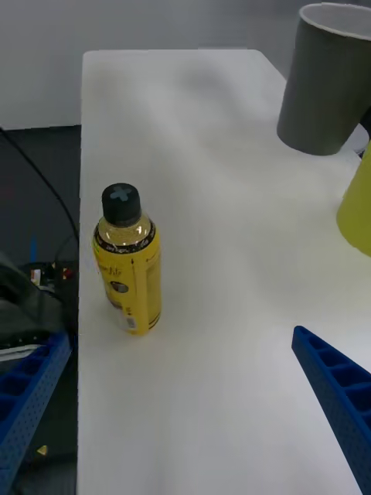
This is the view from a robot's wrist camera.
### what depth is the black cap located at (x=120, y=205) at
23.5 centimetres

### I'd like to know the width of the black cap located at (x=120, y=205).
2.9 centimetres

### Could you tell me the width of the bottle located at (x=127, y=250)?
5.7 centimetres

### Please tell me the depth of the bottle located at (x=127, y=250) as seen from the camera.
26.0 centimetres

